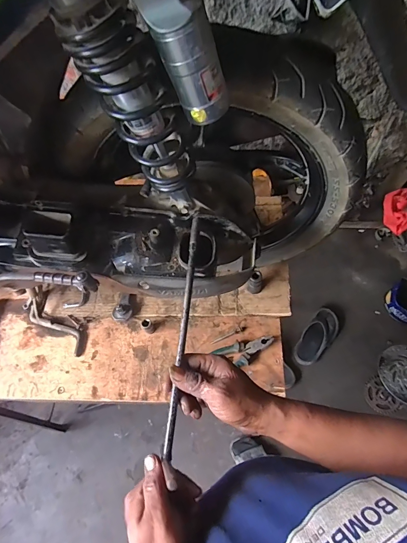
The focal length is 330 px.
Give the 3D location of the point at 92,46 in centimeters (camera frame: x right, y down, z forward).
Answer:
(-8.8, -17.9, 27.7)

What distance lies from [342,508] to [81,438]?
1249mm

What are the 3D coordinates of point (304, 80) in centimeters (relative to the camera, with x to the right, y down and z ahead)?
(10.8, -20.1, 36.6)

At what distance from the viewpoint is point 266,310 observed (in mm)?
722

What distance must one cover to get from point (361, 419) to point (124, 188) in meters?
0.421

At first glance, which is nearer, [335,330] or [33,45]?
[33,45]

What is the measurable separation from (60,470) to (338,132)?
1.383 metres

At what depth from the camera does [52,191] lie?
46.2 cm

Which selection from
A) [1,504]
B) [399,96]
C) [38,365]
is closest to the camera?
[399,96]

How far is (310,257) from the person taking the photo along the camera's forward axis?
1.564m

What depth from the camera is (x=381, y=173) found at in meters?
1.755

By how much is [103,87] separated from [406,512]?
1.340 feet

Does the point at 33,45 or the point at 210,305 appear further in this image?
the point at 210,305

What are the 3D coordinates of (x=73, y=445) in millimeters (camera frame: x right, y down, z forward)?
(-501, 671, 1233)

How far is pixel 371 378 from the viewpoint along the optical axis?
1301mm

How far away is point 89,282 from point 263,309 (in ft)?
1.382

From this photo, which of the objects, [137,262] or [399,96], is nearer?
[399,96]

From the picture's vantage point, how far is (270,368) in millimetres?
656

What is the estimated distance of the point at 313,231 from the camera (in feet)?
1.969

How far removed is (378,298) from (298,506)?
4.629 ft

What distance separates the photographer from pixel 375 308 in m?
1.457

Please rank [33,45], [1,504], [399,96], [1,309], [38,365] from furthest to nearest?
[1,504], [1,309], [38,365], [33,45], [399,96]

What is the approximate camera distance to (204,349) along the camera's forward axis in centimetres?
68.6
